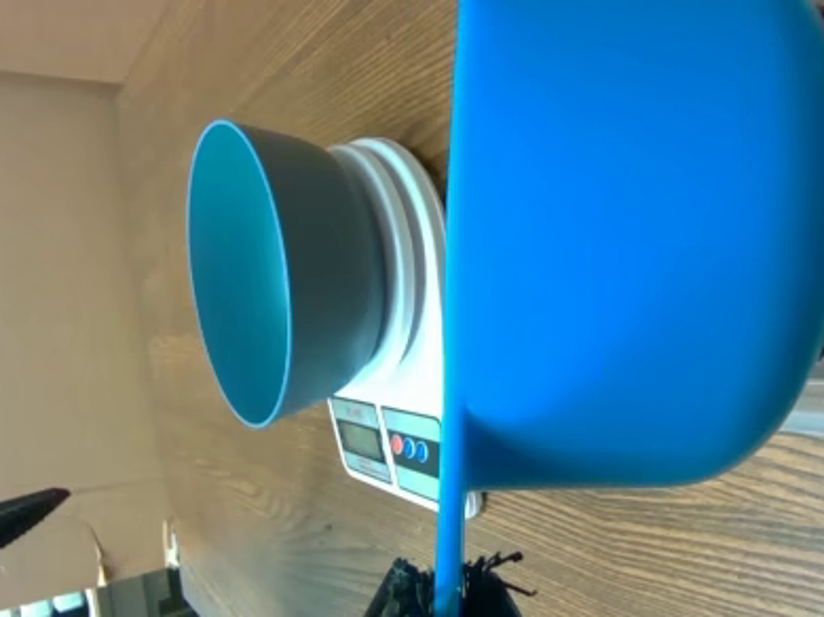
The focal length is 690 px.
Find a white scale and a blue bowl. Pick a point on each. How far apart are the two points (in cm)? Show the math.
White scale: at (389, 404), depth ≈ 41.8 cm
Blue bowl: at (282, 229), depth ≈ 30.9 cm
Offset across the image ≈ 9.5 cm
Depth offset = 41.8 − 30.9 = 10.9 cm
Straight-line distance = √(offset across the image² + depth offset²) = √(9.5² + 10.9²) = 14.5 cm
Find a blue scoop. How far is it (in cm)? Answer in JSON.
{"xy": [651, 146], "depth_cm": 7.2}
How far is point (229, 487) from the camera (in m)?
0.801
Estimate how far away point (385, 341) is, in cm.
37.3
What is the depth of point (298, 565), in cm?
64.4
